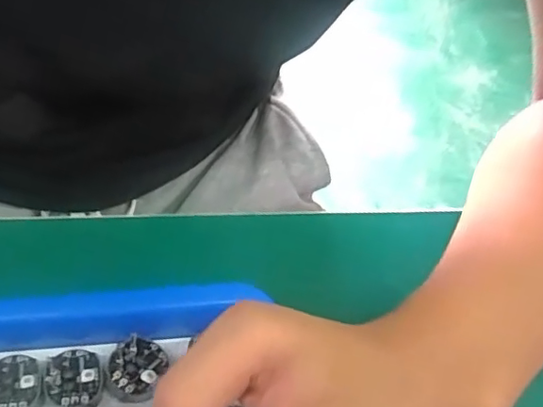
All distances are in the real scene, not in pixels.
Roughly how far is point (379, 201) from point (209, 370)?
1.235 meters

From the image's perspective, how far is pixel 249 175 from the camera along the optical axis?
42.4 centimetres

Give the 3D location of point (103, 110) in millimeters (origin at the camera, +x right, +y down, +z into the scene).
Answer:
(-102, -55, 335)

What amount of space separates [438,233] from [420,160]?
1191mm

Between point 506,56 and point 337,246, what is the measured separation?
5.107 feet

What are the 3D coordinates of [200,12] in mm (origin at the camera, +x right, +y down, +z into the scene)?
(-37, -95, 290)

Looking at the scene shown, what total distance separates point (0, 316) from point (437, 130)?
1392 mm

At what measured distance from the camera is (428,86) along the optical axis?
5.149ft

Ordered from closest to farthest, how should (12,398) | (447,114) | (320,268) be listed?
(12,398), (320,268), (447,114)

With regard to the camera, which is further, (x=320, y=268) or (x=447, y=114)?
(x=447, y=114)

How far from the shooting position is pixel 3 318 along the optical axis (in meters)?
0.229

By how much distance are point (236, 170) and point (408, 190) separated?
1.021 metres

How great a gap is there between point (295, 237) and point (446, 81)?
1.381 m

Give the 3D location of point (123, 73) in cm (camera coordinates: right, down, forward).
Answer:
(-8.3, -7.2, 31.3)

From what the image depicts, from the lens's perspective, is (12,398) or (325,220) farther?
(325,220)

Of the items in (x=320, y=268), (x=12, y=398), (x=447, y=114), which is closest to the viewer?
(x=12, y=398)

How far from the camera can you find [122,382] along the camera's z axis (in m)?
0.232

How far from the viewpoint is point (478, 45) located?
165.4 centimetres

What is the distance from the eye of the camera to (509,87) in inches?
63.42

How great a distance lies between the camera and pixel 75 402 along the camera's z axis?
0.736 feet

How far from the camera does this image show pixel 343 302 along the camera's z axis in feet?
0.911

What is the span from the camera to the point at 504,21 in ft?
5.715
